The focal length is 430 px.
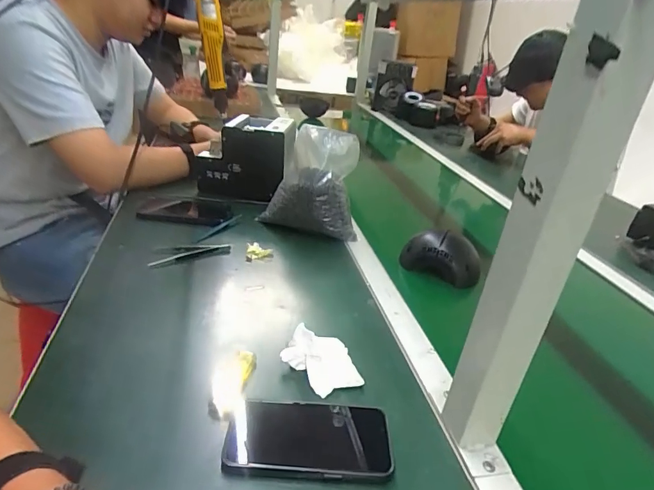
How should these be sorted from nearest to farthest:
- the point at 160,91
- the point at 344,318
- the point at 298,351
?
the point at 298,351 < the point at 344,318 < the point at 160,91

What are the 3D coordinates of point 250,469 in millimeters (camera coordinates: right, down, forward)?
(-64, 188, 360)

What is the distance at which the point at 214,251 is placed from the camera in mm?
679

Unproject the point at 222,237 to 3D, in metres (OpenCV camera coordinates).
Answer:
(-0.177, -0.013, 0.731)

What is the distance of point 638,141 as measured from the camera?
55.13 inches

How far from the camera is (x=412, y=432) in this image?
0.411 meters

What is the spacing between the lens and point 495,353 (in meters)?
0.367

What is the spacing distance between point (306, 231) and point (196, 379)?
0.372 m

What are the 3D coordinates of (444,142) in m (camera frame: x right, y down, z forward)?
(0.425, -0.371, 1.553)

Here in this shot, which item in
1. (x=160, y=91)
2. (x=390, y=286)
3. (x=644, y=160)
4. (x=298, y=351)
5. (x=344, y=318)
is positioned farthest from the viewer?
(x=644, y=160)

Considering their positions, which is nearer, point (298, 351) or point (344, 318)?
point (298, 351)

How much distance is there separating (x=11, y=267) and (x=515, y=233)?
1054 mm

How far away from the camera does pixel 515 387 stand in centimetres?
38.1

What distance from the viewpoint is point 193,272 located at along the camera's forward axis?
636mm

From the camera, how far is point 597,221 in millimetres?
1363

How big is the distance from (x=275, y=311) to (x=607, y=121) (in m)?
0.422

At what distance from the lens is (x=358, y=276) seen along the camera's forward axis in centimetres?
66.0

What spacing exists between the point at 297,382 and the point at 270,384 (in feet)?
0.097

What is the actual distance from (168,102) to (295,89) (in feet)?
4.493

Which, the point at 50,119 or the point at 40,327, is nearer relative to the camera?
the point at 50,119

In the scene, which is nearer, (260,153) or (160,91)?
(260,153)

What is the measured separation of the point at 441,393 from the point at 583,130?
0.993 ft

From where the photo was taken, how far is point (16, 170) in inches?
36.63
